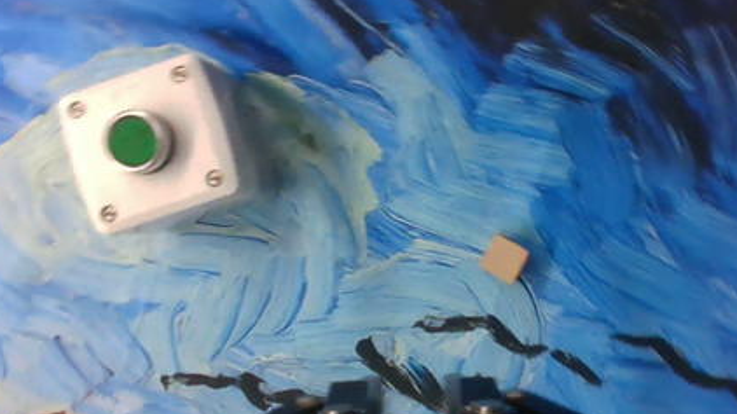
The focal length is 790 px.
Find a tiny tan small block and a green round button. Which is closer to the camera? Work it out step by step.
Tiny tan small block: pixel (505, 257), depth ≈ 39.5 cm
Green round button: pixel (133, 138), depth ≈ 34.5 cm
Compare the depths: 34.5 < 39.5
Closer to the camera: green round button
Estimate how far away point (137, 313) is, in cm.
42.5
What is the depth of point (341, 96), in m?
0.42
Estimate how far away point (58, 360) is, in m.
0.43
